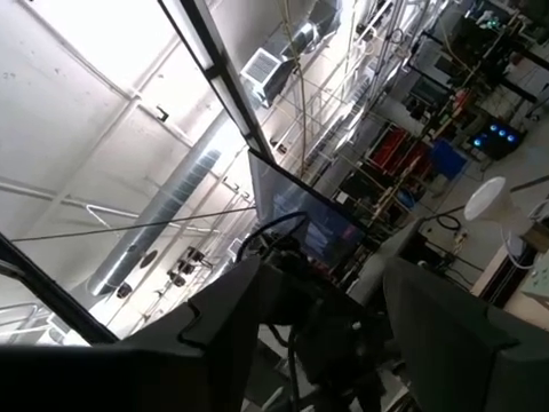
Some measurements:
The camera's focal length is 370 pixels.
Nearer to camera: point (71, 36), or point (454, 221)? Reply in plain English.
It's point (71, 36).
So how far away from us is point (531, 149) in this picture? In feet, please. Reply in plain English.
Its depth is about 12.4 ft.
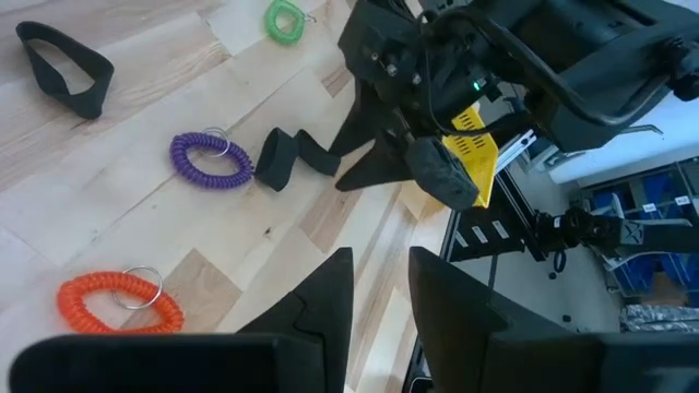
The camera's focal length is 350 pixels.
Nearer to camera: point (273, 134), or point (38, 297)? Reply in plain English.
It's point (38, 297).
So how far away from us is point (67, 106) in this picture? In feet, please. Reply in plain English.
Its depth is about 0.7 ft.
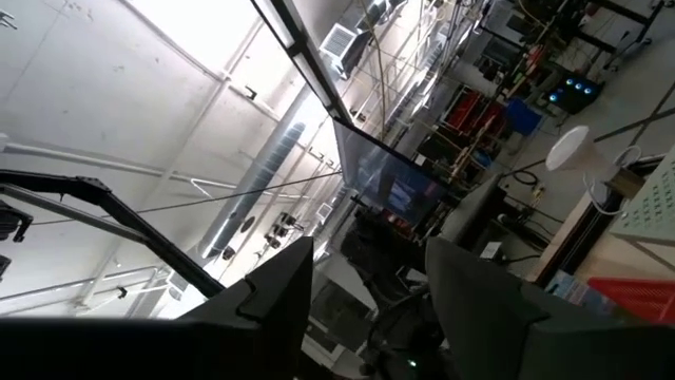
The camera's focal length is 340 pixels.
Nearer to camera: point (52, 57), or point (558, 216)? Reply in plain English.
It's point (52, 57).
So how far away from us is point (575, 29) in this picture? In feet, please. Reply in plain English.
Its depth is about 13.6 ft.
